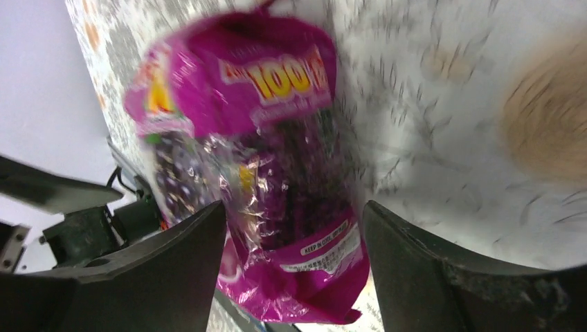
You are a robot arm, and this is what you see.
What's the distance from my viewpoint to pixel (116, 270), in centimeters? Its depth is about 6.4 cm.
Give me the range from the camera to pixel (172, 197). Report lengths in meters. It's 0.171 m away.
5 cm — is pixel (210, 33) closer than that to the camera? No
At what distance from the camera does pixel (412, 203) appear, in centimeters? The depth is 13.9 cm.
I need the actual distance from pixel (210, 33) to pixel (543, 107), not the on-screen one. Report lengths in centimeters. Around 12.0 cm.
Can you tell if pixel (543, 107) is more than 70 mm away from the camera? Yes
